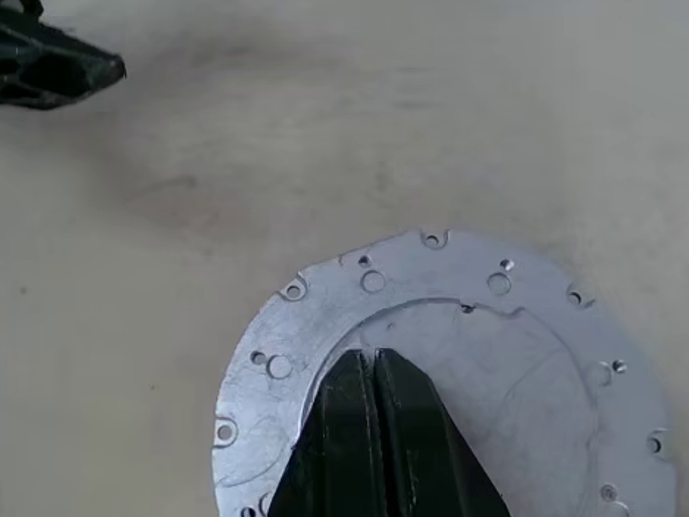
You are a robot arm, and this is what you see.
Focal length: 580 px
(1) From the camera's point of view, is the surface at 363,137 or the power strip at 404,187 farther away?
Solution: Not in frame.
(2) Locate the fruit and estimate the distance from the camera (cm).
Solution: Fruit not found.
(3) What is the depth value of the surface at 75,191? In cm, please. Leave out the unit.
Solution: 22.6
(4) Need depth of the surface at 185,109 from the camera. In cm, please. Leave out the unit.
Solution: 24.2
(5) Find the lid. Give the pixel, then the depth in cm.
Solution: 504,403, 10.5 centimetres
